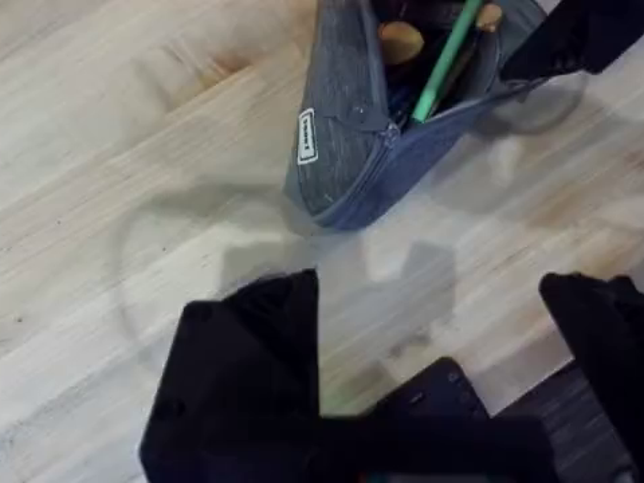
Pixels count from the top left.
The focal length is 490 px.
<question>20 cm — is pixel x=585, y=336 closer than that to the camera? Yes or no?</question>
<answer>yes</answer>
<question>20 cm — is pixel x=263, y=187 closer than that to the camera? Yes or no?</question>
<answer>no</answer>
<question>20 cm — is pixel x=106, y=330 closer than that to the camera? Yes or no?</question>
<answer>no</answer>
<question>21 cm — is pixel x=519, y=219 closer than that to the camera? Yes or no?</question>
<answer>no</answer>
